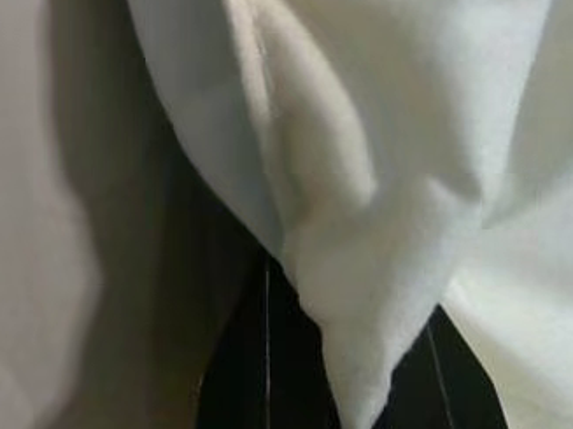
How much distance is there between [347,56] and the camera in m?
0.069

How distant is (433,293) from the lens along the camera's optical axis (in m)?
0.070

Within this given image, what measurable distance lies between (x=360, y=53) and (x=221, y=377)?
3.4 cm

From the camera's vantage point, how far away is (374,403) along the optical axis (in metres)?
0.070

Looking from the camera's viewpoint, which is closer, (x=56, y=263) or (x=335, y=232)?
(x=335, y=232)

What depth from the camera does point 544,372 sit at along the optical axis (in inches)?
3.98

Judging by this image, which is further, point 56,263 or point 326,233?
point 56,263

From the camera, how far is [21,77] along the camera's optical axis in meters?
0.087

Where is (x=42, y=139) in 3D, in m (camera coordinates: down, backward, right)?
(-0.010, -0.089, -0.031)

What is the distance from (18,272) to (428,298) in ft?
0.173

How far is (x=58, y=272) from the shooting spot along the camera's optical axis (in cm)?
9.4

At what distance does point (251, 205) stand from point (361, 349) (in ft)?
0.061

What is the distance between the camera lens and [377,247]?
2.73 inches

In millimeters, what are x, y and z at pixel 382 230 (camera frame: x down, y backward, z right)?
(1, -69, 9)

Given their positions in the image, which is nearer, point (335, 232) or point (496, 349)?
point (335, 232)

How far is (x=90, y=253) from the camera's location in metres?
0.095

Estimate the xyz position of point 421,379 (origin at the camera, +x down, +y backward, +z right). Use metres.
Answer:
(0.016, -0.073, 0.013)

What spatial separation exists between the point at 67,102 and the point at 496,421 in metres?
0.062

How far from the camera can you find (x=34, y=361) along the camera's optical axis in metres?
0.095

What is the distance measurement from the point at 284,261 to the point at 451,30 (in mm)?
28

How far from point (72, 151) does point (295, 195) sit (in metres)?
0.035
